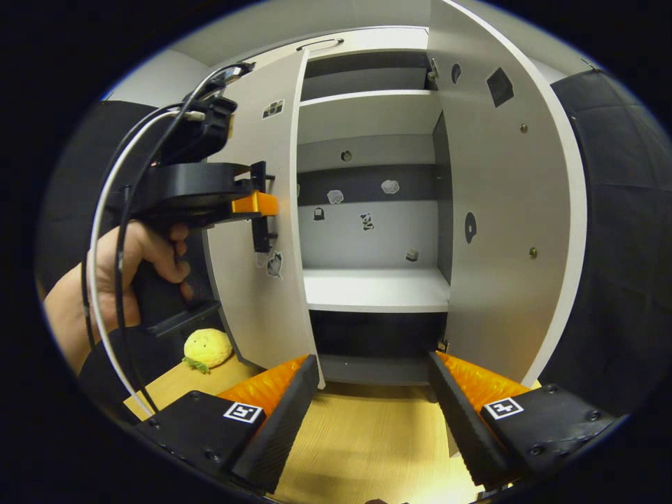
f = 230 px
Q: Find the real distance, not the image one, between pixel x=554, y=267 and pixel x=480, y=343. Spell it out.
A: one hundred fifty-six millimetres
Q: What depth would a depth sensor at the camera report for pixel x=365, y=144? Spell it out.
A: five hundred eighty-five millimetres
Q: How far off is pixel x=399, y=401 from whoever took this picture? Spell it out.
A: four hundred nineteen millimetres
Q: Estimate, in the real 3D scene, the distance from pixel x=365, y=144 to pixel x=523, y=349. Spell it out.
A: six hundred fifty-four millimetres
Q: How much farther into the scene does pixel x=296, y=273 lie than pixel x=554, y=267? Spell it out.
A: two hundred thirty-six millimetres
